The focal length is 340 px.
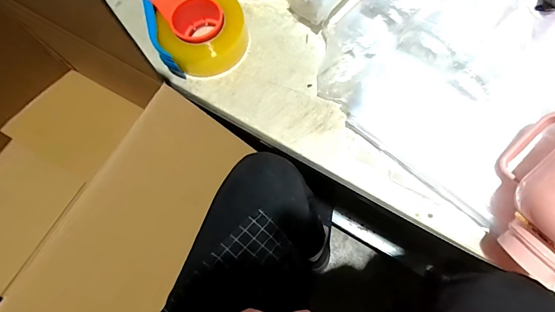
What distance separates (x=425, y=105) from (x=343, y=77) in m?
0.13

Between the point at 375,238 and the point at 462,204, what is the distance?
0.43 m

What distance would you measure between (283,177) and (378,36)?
0.842 feet

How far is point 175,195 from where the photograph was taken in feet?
1.78

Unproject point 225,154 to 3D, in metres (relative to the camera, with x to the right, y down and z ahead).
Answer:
(-0.085, -0.003, 0.587)

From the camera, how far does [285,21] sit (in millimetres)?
560

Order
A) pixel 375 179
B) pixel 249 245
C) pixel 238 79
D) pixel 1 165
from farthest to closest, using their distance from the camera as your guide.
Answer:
pixel 1 165, pixel 238 79, pixel 375 179, pixel 249 245

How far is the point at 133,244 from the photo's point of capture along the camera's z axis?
502 mm

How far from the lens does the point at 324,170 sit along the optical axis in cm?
47.4

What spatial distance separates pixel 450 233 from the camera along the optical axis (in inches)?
16.82

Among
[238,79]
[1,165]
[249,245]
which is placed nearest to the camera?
[249,245]

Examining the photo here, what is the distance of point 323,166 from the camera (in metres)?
0.48

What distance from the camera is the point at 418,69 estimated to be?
505 mm

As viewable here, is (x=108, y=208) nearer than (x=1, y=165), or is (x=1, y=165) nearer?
(x=108, y=208)

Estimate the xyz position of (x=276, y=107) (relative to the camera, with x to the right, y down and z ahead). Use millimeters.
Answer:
(0, -73, 514)

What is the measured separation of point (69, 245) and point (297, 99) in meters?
0.35

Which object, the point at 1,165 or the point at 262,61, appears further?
the point at 1,165

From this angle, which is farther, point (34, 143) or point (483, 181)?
point (34, 143)

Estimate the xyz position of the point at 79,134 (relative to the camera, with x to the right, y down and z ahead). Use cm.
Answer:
(-46.8, -5.1, 86.3)

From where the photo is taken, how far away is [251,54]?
0.55 m

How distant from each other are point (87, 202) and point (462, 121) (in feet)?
1.72

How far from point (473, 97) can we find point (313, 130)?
0.739ft

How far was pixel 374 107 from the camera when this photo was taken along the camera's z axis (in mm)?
492
